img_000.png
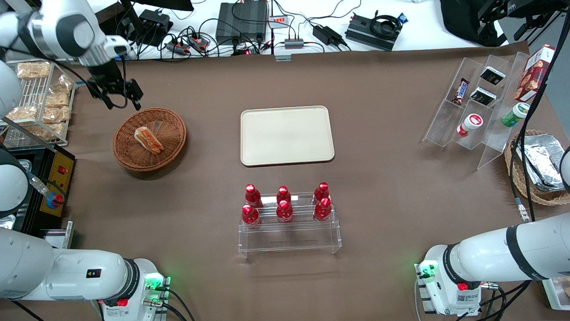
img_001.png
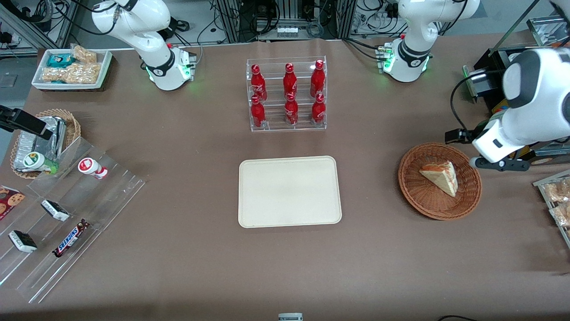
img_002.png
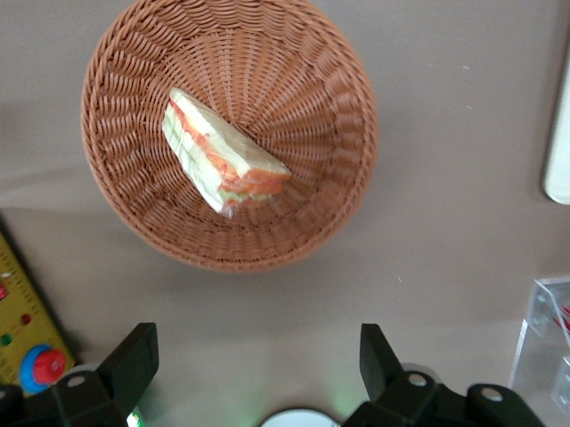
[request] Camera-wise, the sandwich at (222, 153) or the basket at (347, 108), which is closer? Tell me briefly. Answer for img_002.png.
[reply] The sandwich is closest.
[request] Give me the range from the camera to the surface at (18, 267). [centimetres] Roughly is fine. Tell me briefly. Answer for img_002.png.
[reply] I'd say 44 centimetres.
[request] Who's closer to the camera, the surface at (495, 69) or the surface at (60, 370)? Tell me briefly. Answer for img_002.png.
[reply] The surface at (495, 69) is in front.
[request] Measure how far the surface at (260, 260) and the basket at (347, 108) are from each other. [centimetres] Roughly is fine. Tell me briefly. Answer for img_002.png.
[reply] Straight line: 19 centimetres.
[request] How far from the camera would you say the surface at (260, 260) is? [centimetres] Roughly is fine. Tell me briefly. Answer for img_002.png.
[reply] I'd say 40 centimetres.
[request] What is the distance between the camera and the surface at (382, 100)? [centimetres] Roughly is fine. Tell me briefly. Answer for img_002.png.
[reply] 38 centimetres.
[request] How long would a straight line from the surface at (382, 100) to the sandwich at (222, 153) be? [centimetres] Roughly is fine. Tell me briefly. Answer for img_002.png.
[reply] About 20 centimetres.
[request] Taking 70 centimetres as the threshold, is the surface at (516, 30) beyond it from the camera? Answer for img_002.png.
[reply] nope
